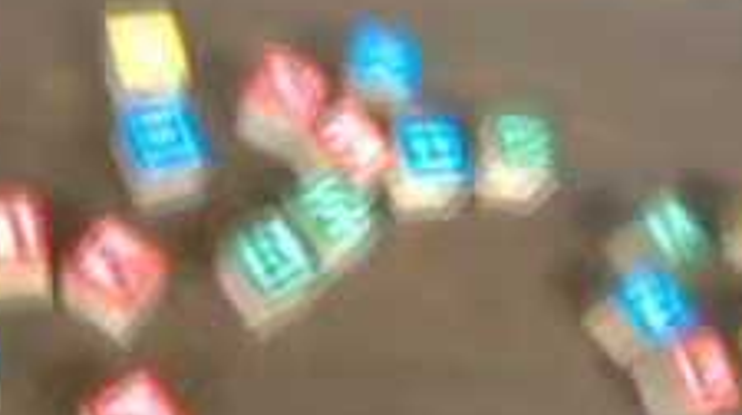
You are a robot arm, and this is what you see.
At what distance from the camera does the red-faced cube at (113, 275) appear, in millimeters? 425
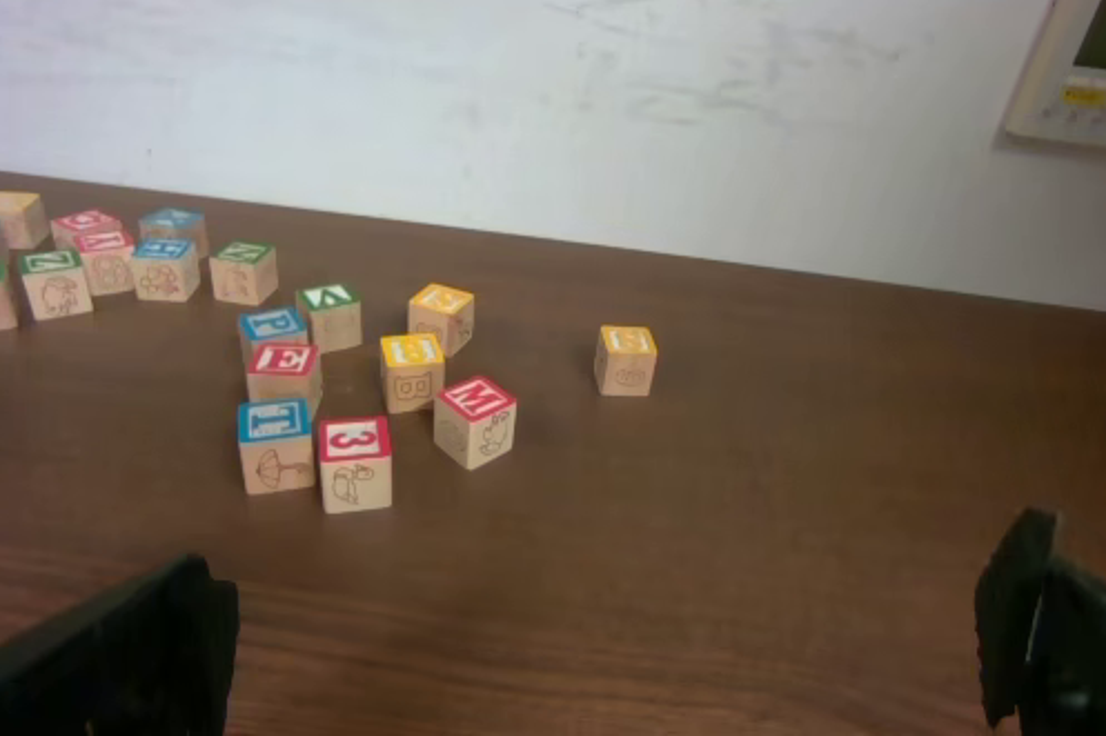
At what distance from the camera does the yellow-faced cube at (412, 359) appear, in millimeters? 387
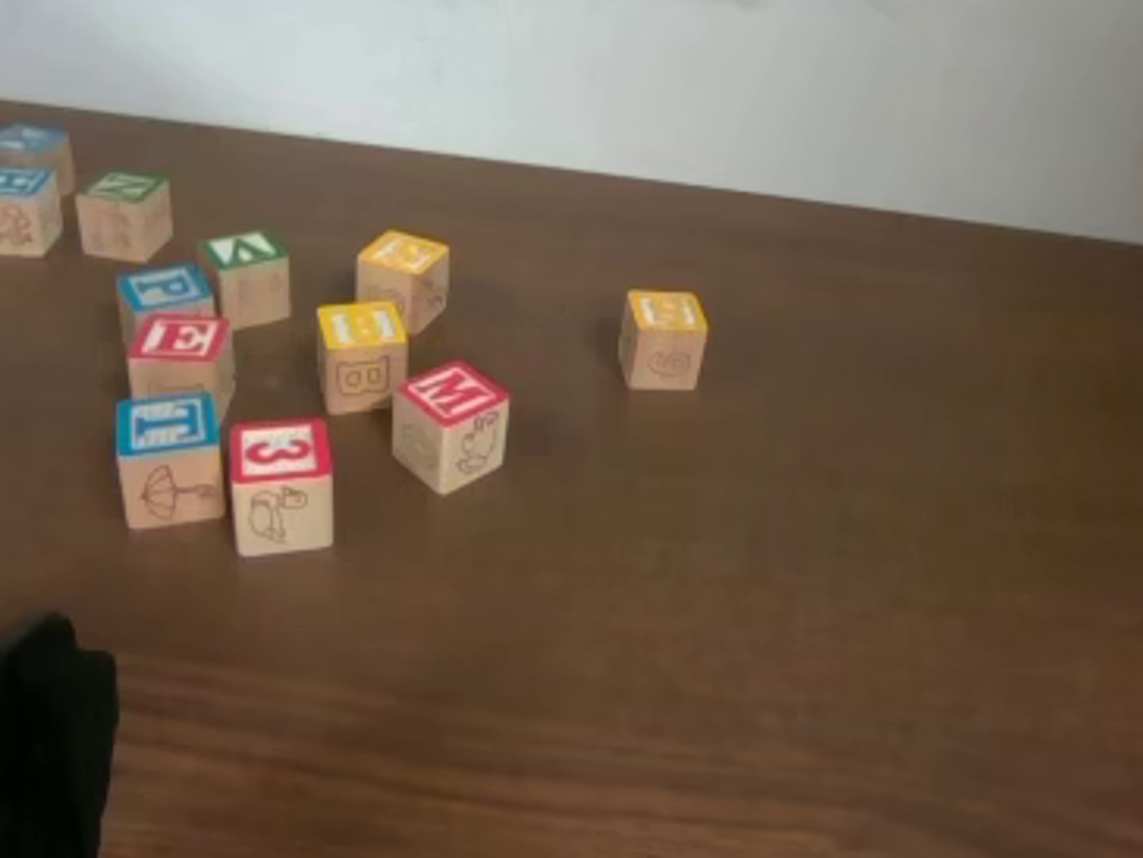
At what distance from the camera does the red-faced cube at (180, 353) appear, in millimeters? 364
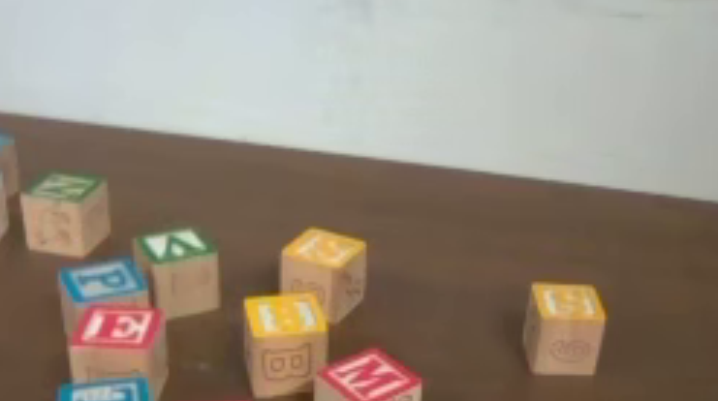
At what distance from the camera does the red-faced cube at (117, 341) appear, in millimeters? 364
